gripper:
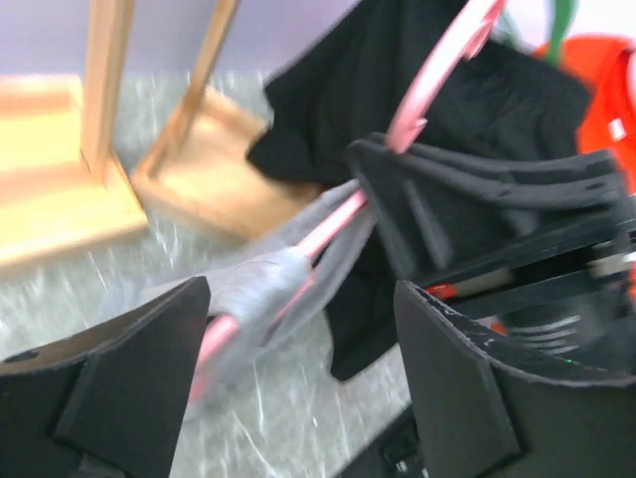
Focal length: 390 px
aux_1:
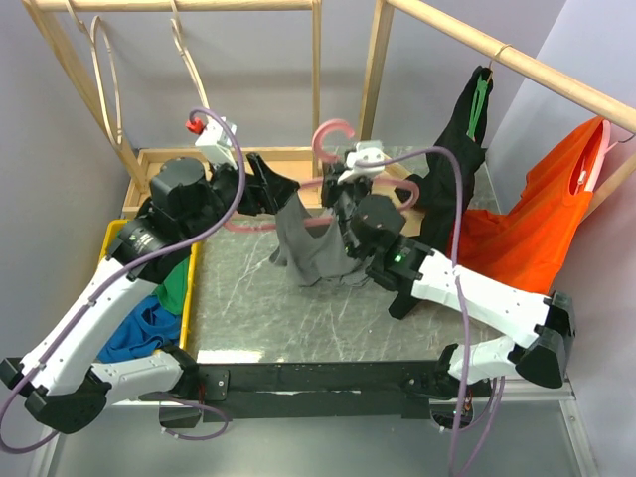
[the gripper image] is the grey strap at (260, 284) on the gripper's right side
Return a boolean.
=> False
